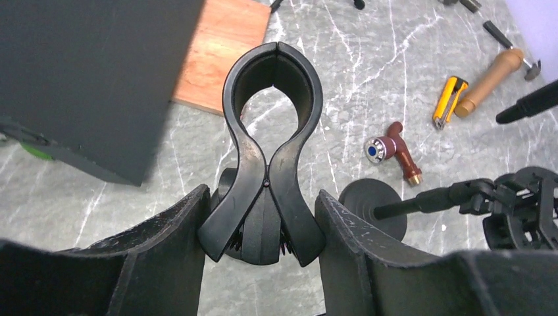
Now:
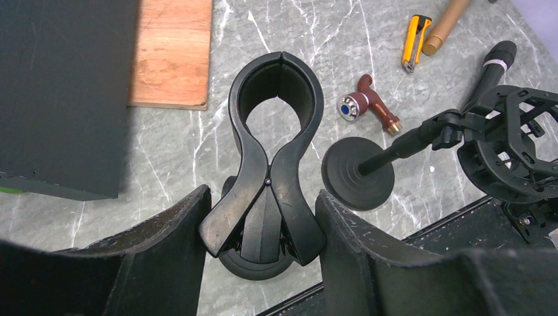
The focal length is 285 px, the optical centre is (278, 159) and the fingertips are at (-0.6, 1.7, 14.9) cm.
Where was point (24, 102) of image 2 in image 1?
[87, 80]
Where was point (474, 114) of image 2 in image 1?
[506, 187]
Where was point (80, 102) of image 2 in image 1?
[132, 89]
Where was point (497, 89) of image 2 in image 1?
[532, 169]
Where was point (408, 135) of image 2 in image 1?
[435, 192]
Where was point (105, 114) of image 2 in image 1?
[149, 105]
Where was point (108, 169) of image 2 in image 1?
[139, 157]
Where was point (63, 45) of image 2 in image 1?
[131, 35]
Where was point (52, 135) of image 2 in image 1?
[102, 115]
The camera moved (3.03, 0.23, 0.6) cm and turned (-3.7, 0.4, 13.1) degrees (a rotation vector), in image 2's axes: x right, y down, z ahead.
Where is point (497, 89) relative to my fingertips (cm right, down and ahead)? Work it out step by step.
Match in image 1: (532, 169)
Lens distortion: small
Corrected for the turn = (532, 169) rotated by (3.7, -0.4, -13.1) degrees = (524, 93)
Shift in x = 524 - 497 = 27 px
Pixels from centre = 524 - 278 = 246 px
Depth = (focal length * move right - pixels from centre * move ahead) / shift = (285 * 3.03 - 246 * 0.6) / 27 = (863.55 - 147.6) / 27 = 715.95 / 27 = 26.5 cm
Right of the camera: about 20.7 cm
Down from the camera: about -6.6 cm
Offset = (right, down, depth) - fingertips = (20.7, -6.6, 26.5) - (-0.6, 1.7, 14.9) = (21.3, -8.3, 11.6) cm
Between the fingers? no
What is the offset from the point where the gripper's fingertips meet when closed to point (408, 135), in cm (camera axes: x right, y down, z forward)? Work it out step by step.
Match in image 1: (435, 192)
Lens distortion: small
Corrected for the turn = (435, 192) rotated by (3.7, -0.4, -13.1) degrees = (434, 138)
Shift in x = 434 - 408 = 26 px
Pixels from centre = 434 - 278 = 156 px
Depth = (focal length * move right - pixels from centre * move ahead) / shift = (285 * 3.03 - 156 * 0.6) / 26 = (863.55 - 93.6) / 26 = 769.95 / 26 = 29.6 cm
Right of the camera = (x - centre x) * depth / focal length = (408 - 278) * 29.6 / 285 = 13.5 cm
Down from the camera = (y - centre y) * depth / focal length = (135 - 159) * 29.6 / 285 = -2.5 cm
Offset = (right, down, depth) - fingertips = (13.5, -2.5, 29.6) - (-0.6, 1.7, 14.9) = (14.1, -4.2, 14.7) cm
Between the fingers? no
